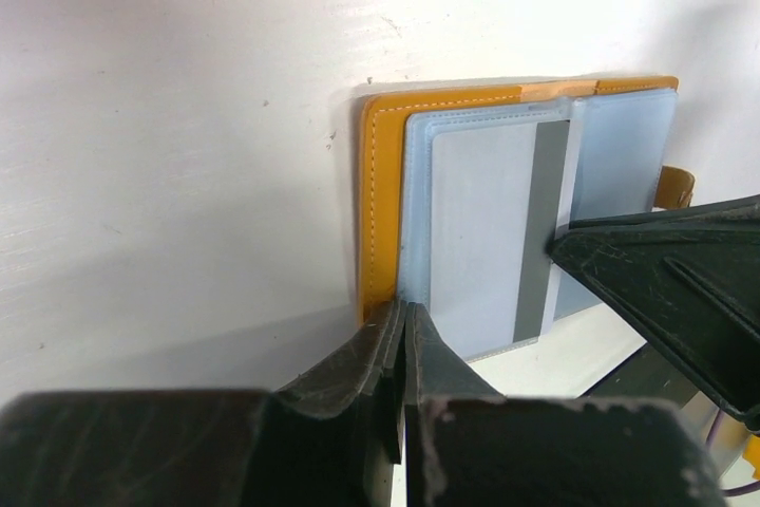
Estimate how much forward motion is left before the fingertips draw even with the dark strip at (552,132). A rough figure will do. About 5 centimeters, forward only.
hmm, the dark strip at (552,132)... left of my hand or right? From what I can see, right.
